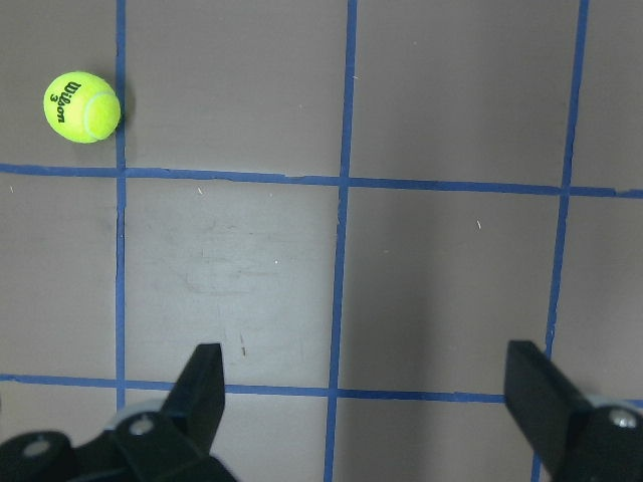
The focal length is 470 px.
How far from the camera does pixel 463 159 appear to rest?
50.3 centimetres

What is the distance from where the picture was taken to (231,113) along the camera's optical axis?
19.54 inches

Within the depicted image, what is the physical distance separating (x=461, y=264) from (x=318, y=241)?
15.8 cm

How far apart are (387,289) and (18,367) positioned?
1.383 ft

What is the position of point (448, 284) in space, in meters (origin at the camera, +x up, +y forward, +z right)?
(-0.050, 0.518, 0.131)

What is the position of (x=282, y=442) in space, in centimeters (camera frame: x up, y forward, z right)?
(-23.2, 53.6, -5.4)

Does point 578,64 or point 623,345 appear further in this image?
point 623,345

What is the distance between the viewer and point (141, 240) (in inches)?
20.08

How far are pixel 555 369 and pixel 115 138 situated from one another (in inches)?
19.39

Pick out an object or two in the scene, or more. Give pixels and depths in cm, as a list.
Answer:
- tennis ball (83, 106): 44.0 cm

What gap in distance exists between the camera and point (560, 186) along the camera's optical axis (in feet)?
1.663

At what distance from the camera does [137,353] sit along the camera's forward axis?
524 millimetres

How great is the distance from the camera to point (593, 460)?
0.082 m

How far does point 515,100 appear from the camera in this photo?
497mm

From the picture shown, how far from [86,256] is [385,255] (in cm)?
32.5

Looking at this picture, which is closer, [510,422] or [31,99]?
[31,99]

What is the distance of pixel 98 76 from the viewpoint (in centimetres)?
49.0
